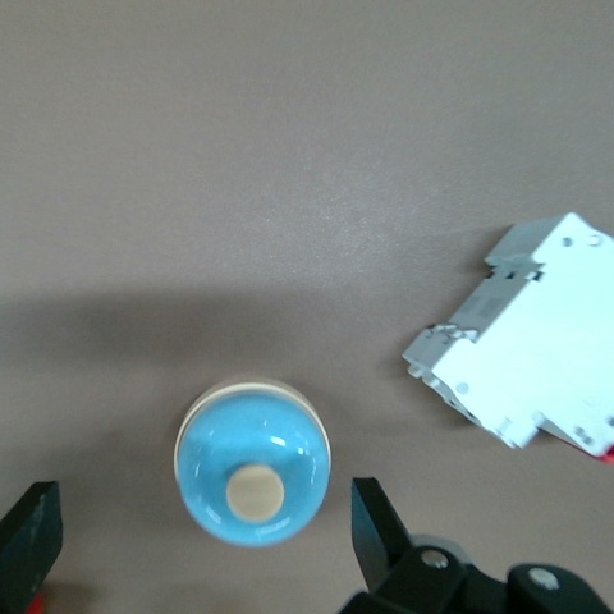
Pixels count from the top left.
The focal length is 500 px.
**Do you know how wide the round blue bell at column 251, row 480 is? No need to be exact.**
I'd say 6 cm.

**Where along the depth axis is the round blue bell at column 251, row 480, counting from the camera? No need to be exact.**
17 cm or so.

